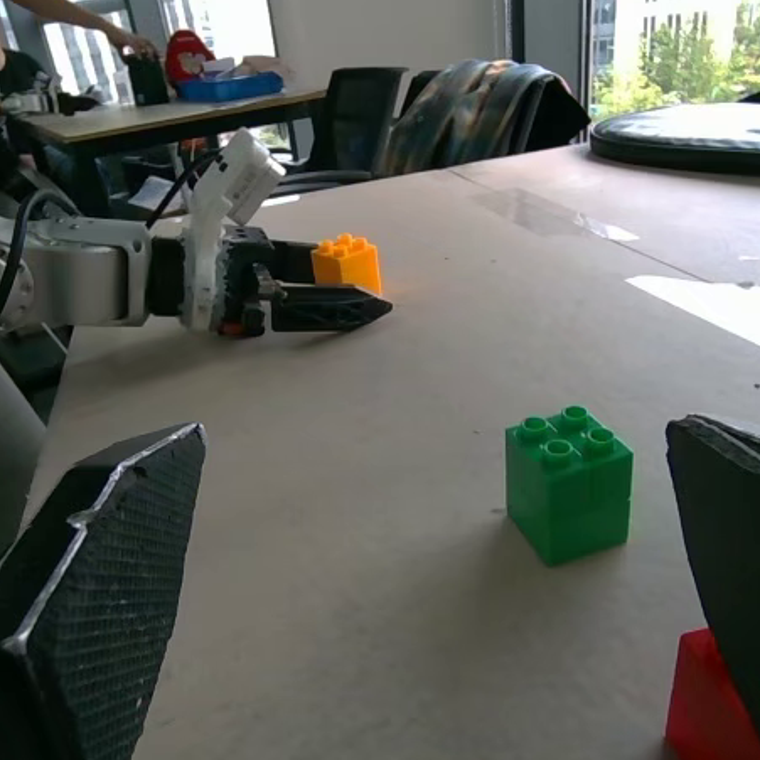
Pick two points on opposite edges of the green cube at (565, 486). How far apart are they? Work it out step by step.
Real span ≈ 4.3 cm
Endpoints: (504, 486), (631, 486)
Apparent span = 631 - 504 = 127 px
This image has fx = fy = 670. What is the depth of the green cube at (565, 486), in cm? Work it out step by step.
Depth = focal length × real span / apparent span = 670 × 4.3 / 127 = 22.7 cm
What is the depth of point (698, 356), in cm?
33.3
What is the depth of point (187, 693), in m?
0.195
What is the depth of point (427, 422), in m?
0.311
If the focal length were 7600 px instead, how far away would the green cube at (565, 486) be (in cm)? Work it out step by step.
Depth = focal length × real span / apparent span = 7600 × 4.3 / 127 = 257.3 cm
